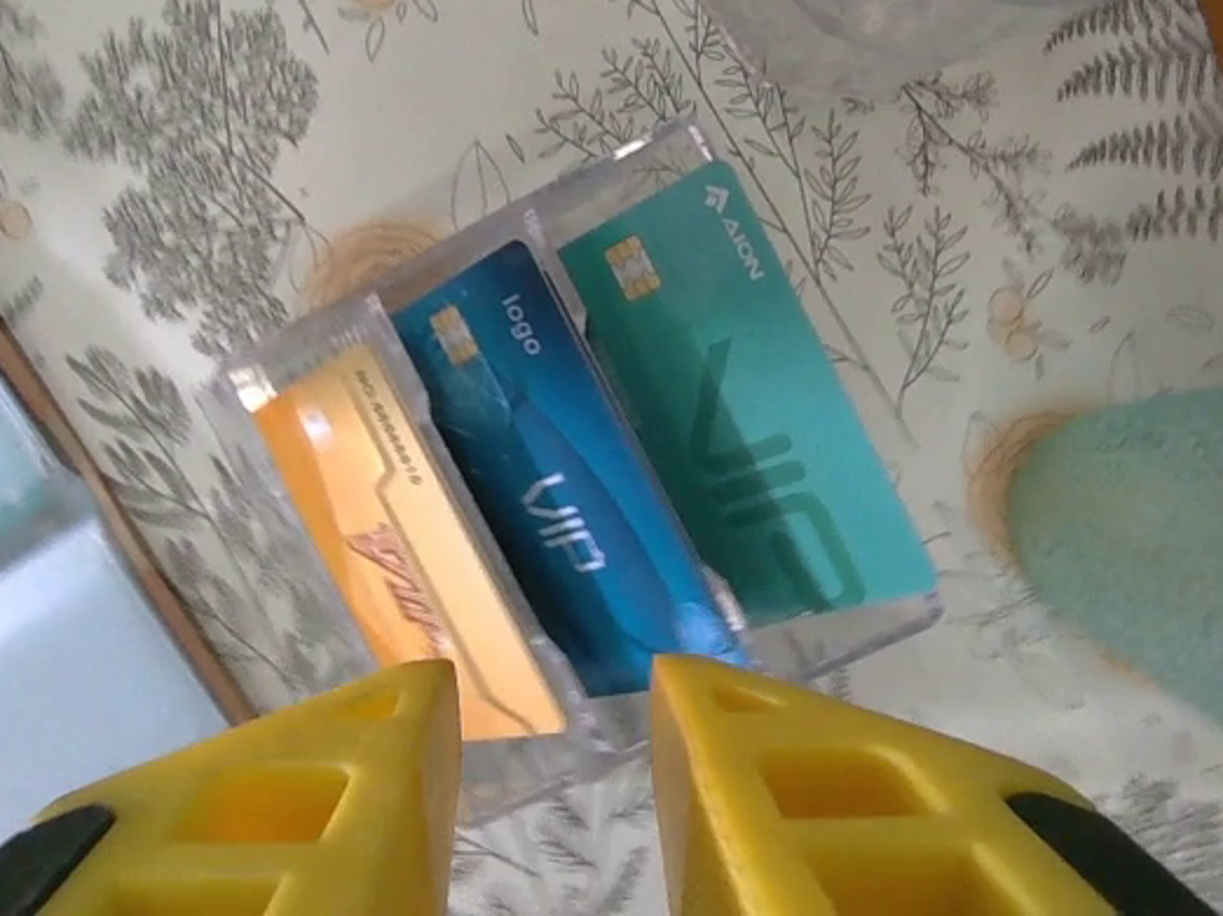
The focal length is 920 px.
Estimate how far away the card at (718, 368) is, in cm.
17.3
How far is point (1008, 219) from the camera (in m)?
0.231
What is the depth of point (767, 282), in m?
0.162
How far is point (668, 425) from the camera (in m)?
0.180
